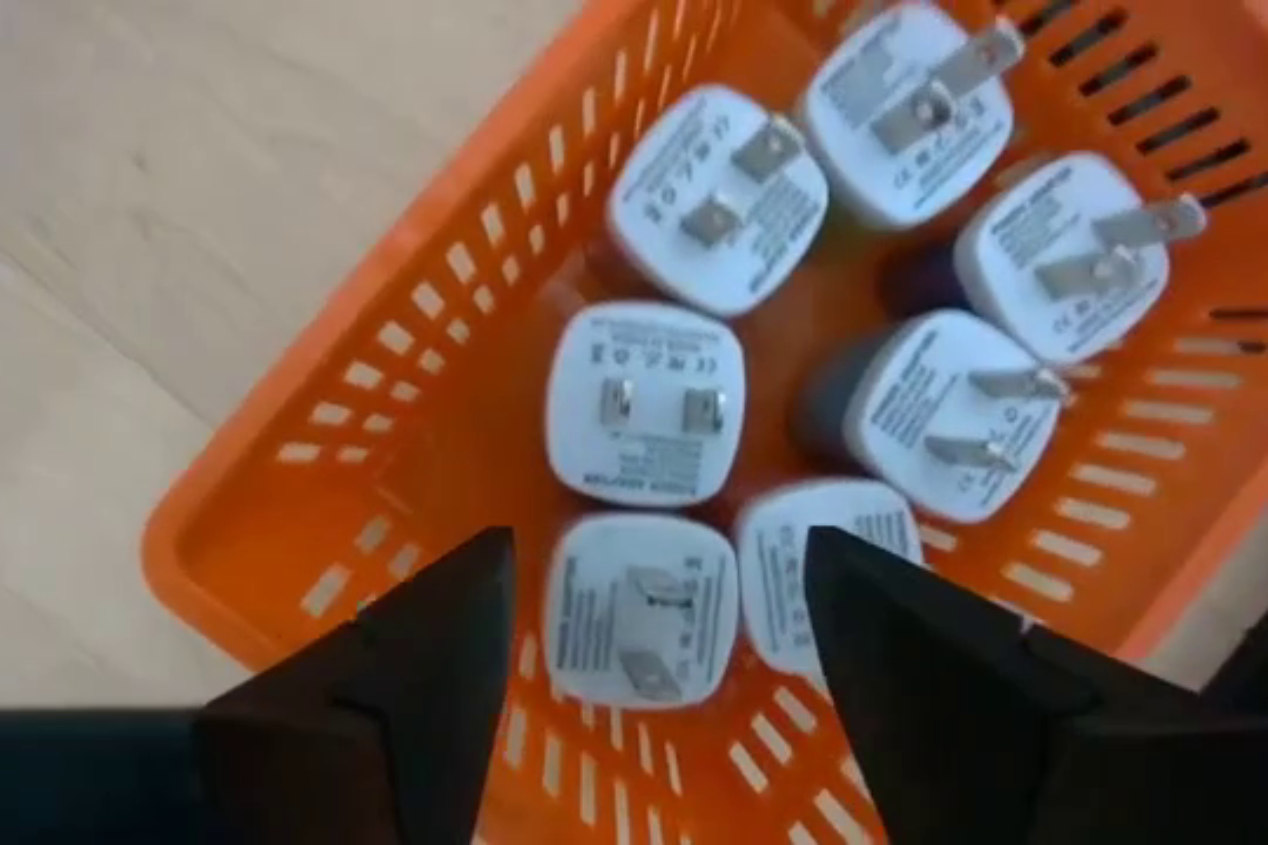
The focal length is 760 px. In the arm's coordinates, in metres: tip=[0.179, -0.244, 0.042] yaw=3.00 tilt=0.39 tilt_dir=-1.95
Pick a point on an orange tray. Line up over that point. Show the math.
Orange tray: at (376, 454)
Spot straight below the gripper: (659, 555)
Gap right in the picture ≈ -0.045 m
Gap up in the picture ≈ 0.014 m
Picture right, in the arm's axes = (cos(yaw), sin(yaw)) = (cos(3.00), sin(3.00)) = (-0.990, 0.141)
Picture up, in the arm's axes = (-sin(yaw), cos(yaw)) = (-0.141, -0.990)
Move = gap right × picture right + gap up × picture up = -0.045 × (-0.990, 0.141) + 0.014 × (-0.141, -0.990) = (0.043, -0.020) m
New position = tip + move = (0.179, -0.244) + (0.043, -0.020) = (0.222, -0.264) m
Distance to move = √(0.043² + (-0.020)²) = 0.047 m
Lined up before the move (within 0.02 m)? 0.047 ≥ 0.02, so no
